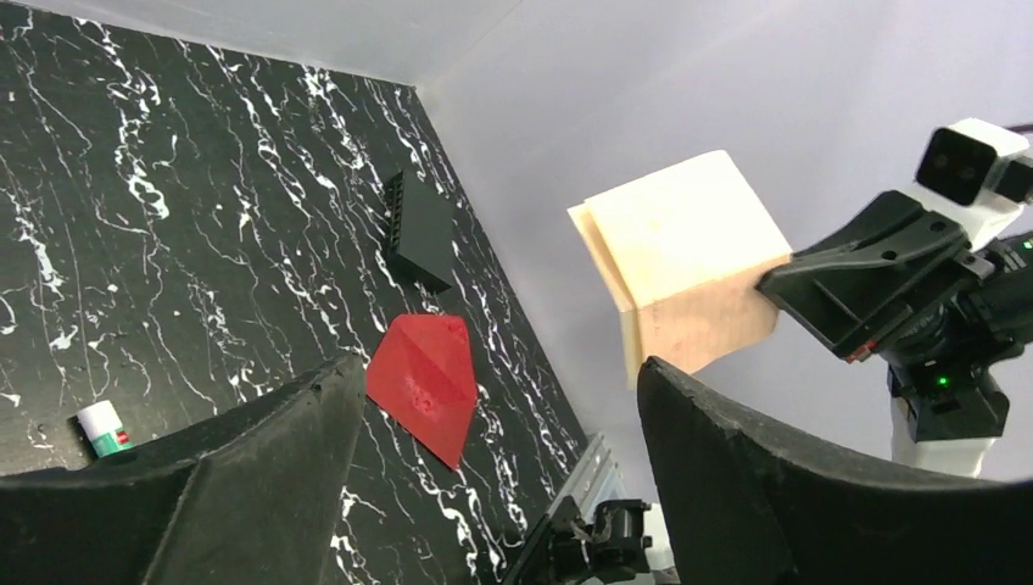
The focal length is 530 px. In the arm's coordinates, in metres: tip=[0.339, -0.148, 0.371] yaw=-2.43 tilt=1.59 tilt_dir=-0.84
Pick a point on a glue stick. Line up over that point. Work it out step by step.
Glue stick: at (98, 417)
Going straight down, the gripper lands at: (37, 566)
Error right in the image: about -0.015 m, after correcting for the viewing angle (in raw pixels, the point is right of the landing spot)
Error up in the image: about 0.085 m
Image right, in the arm's axes = (cos(yaw), sin(yaw)) = (cos(-2.43), sin(-2.43)) = (-0.757, -0.653)
Image up, in the arm's axes = (-sin(yaw), cos(yaw)) = (0.653, -0.757)
Move = error right * image right + error up * image up = -0.015 * (-0.757, -0.653) + 0.085 * (0.653, -0.757) = (0.067, -0.055) m
Target = tip + move = (0.339, -0.148) + (0.067, -0.055) = (0.406, -0.203) m
Distance to move = sqrt(0.067^2 + (-0.055)^2) = 0.087 m
Lined up before the move (within 0.02 m)? 0.087 >= 0.02, so no
